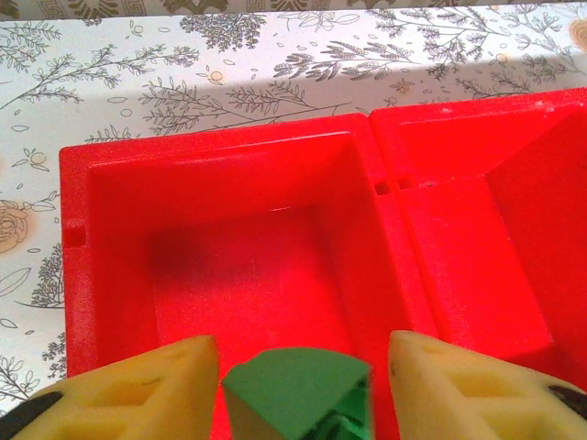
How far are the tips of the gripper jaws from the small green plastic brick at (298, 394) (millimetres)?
Distance is 15 mm.

